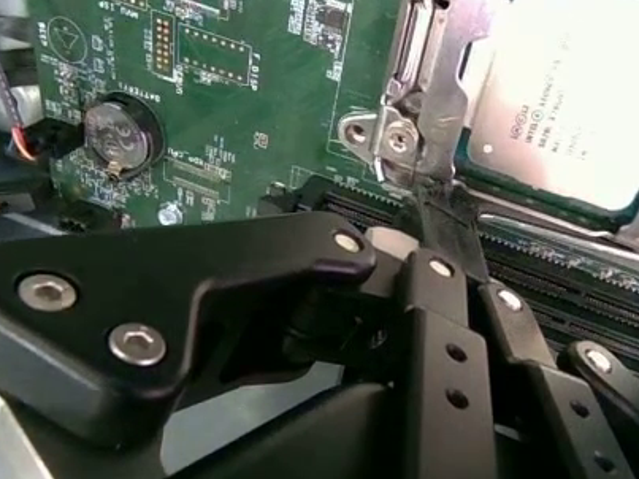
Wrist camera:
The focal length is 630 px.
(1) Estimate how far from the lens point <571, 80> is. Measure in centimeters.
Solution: ~12.3 cm
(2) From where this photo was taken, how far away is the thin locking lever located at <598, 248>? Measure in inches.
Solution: ~5.7 in
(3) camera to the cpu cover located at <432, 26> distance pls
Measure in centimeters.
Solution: ~13.1 cm
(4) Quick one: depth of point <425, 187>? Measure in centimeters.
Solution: ~15.0 cm
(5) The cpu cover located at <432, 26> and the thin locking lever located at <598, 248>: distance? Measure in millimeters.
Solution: ~65 mm
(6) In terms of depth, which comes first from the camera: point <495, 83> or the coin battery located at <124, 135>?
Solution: point <495, 83>
